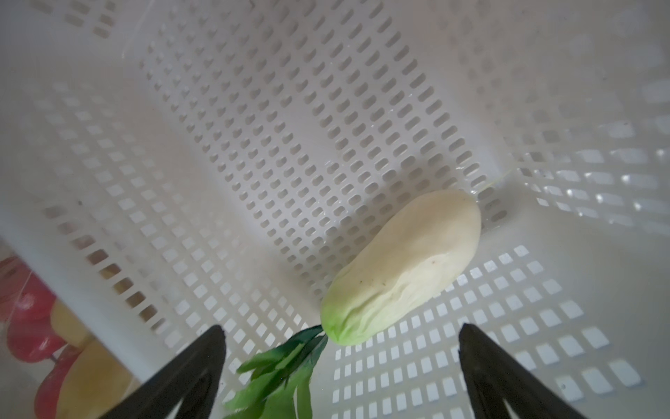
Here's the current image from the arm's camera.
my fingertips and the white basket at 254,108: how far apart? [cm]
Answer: 16.1 cm
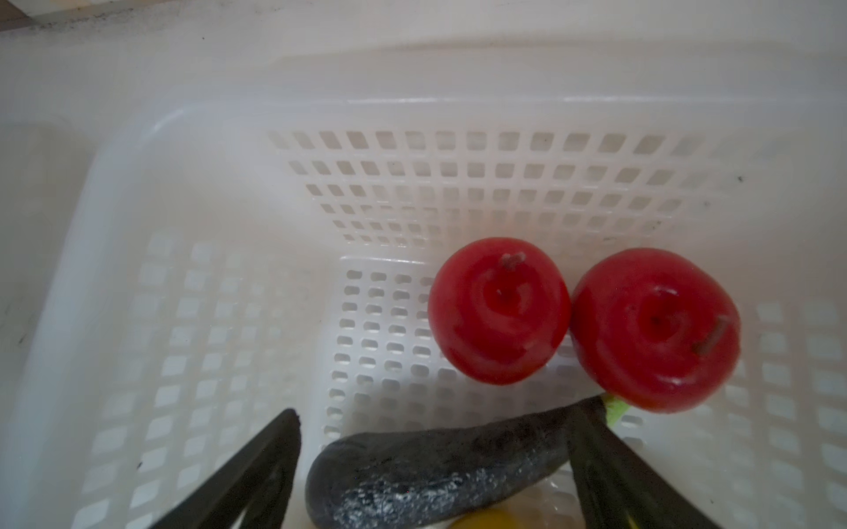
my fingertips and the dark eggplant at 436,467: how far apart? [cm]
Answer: 5.0 cm
